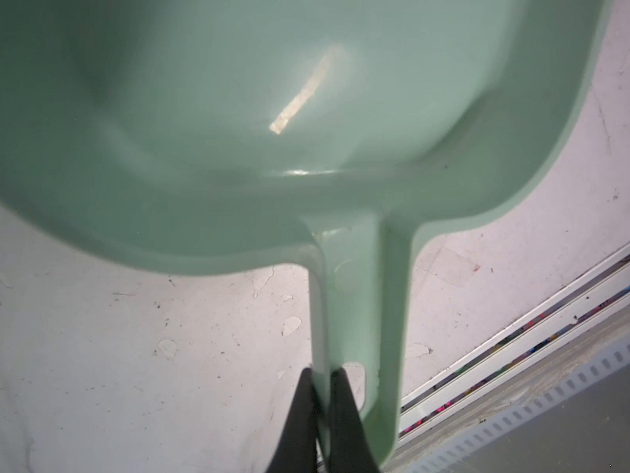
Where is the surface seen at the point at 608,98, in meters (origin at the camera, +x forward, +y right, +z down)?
(0.130, 0.151, -0.066)

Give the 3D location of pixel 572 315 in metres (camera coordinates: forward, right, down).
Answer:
(0.202, 0.203, 0.058)

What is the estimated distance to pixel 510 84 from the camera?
83 millimetres

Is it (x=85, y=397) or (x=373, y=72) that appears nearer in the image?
(x=373, y=72)

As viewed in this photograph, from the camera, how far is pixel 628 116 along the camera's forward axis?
0.135 metres

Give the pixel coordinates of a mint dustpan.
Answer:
(240, 122)

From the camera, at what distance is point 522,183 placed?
7.5 centimetres

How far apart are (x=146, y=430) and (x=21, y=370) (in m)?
0.094

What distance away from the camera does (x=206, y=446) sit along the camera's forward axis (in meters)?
0.238

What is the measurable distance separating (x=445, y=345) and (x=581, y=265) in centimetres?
10.6

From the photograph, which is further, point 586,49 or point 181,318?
point 181,318

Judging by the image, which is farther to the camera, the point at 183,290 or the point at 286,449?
the point at 183,290

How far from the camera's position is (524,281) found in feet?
0.588

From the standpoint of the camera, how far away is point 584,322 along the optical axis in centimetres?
20.6

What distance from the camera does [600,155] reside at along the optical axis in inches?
5.64

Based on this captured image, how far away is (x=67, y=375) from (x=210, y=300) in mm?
119

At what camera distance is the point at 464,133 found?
3.56 inches

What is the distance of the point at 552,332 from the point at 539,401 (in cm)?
8.5
